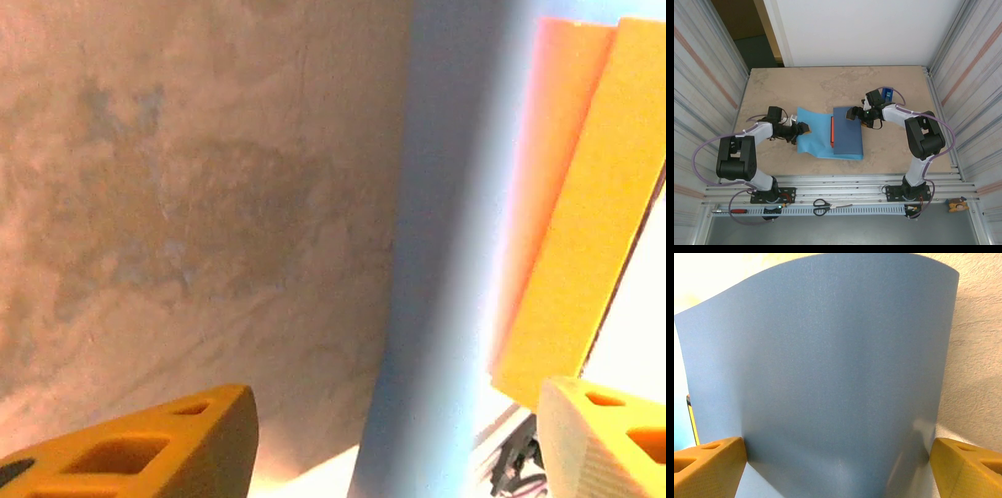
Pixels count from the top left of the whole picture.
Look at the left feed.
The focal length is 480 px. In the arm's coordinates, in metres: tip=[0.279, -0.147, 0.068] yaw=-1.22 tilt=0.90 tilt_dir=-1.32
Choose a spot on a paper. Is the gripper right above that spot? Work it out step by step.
Paper: pixel (456, 301)
Where the gripper would land: (227, 288)
Offset right in the image ≈ 0.082 m
Offset up in the image ≈ -0.045 m
Image right, in the arm's axes = (cos(yaw), sin(yaw)) = (cos(-1.22), sin(-1.22)) = (0.344, -0.939)
Image up, in the arm's axes = (-sin(yaw), cos(yaw)) = (0.939, 0.344)
Move = offset right × image right + offset up × image up = 0.082 × (0.344, -0.939) + (-0.045) × (0.939, 0.344) = (-0.014, -0.092) m
Target = tip + move = (0.279, -0.147) + (-0.014, -0.092) = (0.265, -0.239) m
Distance to move = √((-0.014)² + (-0.092)²) = 0.093 m
Lined up (within 0.02 m)? 0.093 ≥ 0.02, so no
